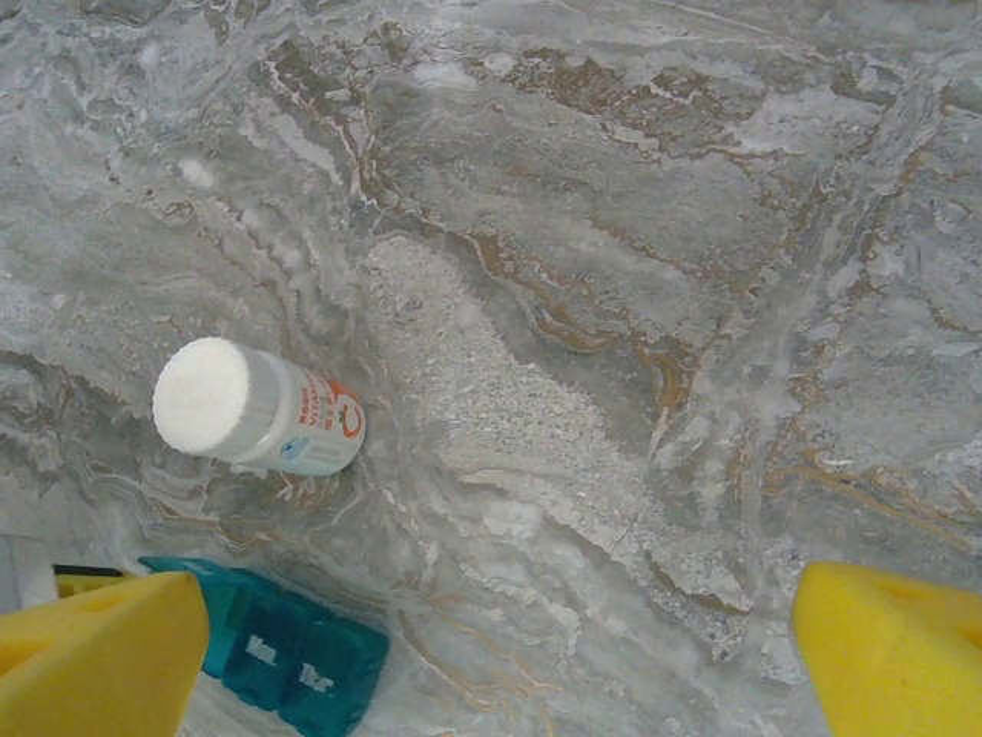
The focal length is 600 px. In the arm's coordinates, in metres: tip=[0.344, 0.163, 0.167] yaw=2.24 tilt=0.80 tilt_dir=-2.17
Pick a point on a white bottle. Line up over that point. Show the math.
White bottle: at (233, 403)
Going straight down, the gripper lands at: (615, 575)
Offset right in the image ≈ -0.111 m
Offset up in the image ≈ 0.057 m
Image right, in the arm's axes = (cos(yaw), sin(yaw)) = (cos(2.24), sin(2.24)) = (-0.620, 0.784)
Image up, in the arm's axes = (-sin(yaw), cos(yaw)) = (-0.784, -0.620)
Move = offset right * image right + offset up * image up = -0.111 * (-0.620, 0.784) + 0.057 * (-0.784, -0.620) = (0.024, -0.122) m
New position = tip + move = (0.344, 0.163) + (0.024, -0.122) = (0.368, 0.041) m
Distance to move = sqrt(0.024^2 + (-0.122)^2) = 0.124 m
Lined up already (within 0.02 m)? 0.124 >= 0.02, so no
